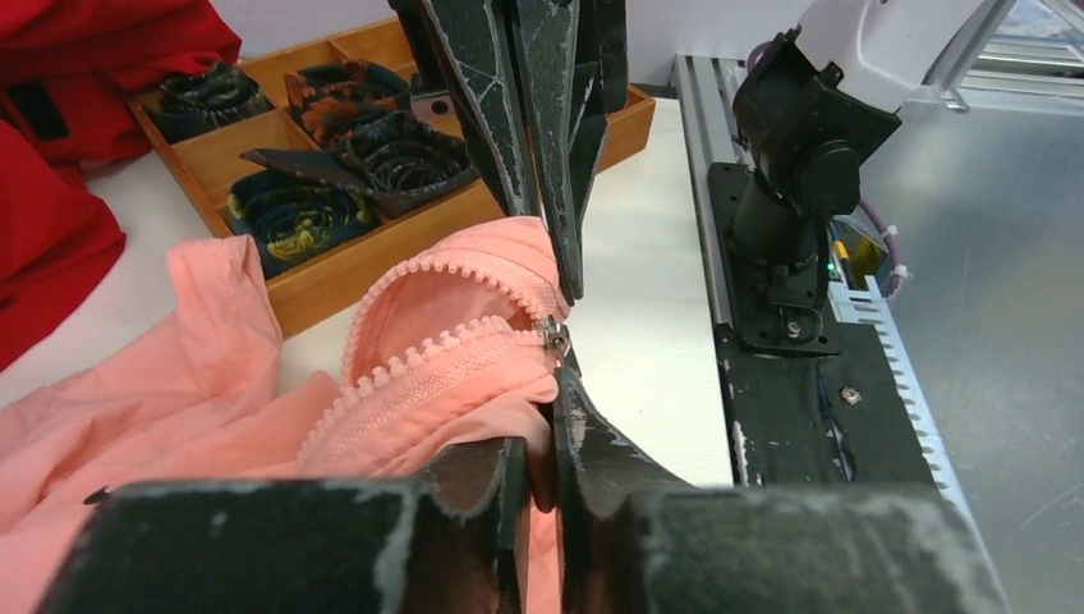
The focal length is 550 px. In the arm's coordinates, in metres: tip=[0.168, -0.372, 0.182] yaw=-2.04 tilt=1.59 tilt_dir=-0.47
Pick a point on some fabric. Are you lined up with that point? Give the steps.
Fabric: pixel (212, 99)
Going straight down, the gripper lands at: (543, 377)
Offset right in the image ~ -0.245 m
Offset up in the image ~ 0.301 m
Image right, in the arm's axes = (cos(yaw), sin(yaw)) = (cos(-2.04), sin(-2.04)) = (-0.452, -0.892)
Image up, in the arm's axes = (-sin(yaw), cos(yaw)) = (0.892, -0.452)
Move = offset right * image right + offset up * image up = -0.245 * (-0.452, -0.892) + 0.301 * (0.892, -0.452) = (0.379, 0.082) m
Goal = tip + move = (0.168, -0.372) + (0.379, 0.082) = (0.547, -0.290) m
Distance to move = sqrt(0.379**2 + 0.082**2) = 0.388 m
Lined up (within 0.02 m)? 0.388 >= 0.02, so no
